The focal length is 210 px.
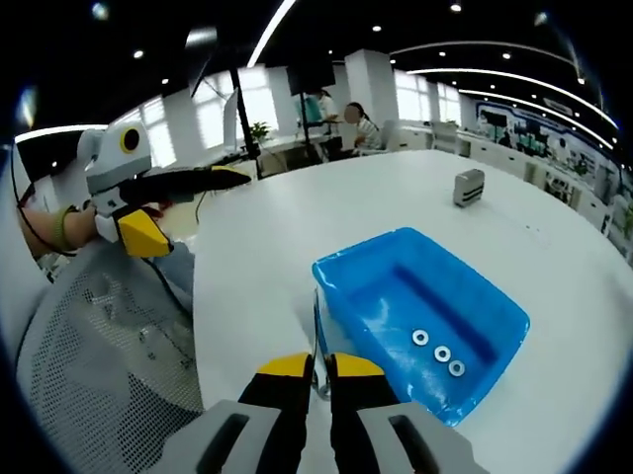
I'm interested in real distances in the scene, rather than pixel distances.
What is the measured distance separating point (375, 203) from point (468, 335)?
30.6 centimetres

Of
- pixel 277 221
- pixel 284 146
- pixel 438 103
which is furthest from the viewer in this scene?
pixel 438 103

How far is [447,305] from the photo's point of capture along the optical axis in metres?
0.175

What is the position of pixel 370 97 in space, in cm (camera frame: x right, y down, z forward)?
(92.1, -280.5, 289.1)

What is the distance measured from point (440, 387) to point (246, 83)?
15.239 feet

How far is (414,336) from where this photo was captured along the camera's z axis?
160 mm

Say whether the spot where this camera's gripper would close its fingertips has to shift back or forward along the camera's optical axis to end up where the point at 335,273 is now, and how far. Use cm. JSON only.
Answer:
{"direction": "forward", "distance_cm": 7.0}

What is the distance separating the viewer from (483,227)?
0.941 feet

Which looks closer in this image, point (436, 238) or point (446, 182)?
point (436, 238)

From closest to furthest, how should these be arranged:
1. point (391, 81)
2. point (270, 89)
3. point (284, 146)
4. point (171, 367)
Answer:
point (171, 367) < point (284, 146) < point (391, 81) < point (270, 89)

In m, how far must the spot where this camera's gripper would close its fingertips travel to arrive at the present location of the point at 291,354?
0.059

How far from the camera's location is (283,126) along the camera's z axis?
3.704 m

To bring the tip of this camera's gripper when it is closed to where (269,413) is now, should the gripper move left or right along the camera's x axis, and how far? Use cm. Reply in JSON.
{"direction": "left", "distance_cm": 1.9}

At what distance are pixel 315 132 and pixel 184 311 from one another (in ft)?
7.811

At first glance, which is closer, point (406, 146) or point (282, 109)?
point (406, 146)

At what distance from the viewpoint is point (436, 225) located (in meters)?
0.308

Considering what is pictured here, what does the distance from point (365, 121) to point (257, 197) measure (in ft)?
6.002

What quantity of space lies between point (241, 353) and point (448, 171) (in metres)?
0.746

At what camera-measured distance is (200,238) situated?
379 mm

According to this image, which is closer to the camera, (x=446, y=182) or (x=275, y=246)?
(x=275, y=246)

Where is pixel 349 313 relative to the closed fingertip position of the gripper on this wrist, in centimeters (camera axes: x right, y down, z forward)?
(1.8, -1.9, 1.7)

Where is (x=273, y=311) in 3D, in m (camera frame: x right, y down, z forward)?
(-0.048, 0.062, 0.212)

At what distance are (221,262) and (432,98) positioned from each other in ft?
22.698

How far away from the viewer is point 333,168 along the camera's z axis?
2.188 feet

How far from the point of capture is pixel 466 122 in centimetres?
456.2

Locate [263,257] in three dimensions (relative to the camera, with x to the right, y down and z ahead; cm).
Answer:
(-8.0, 0.6, 29.5)

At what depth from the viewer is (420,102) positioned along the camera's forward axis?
412.3 cm
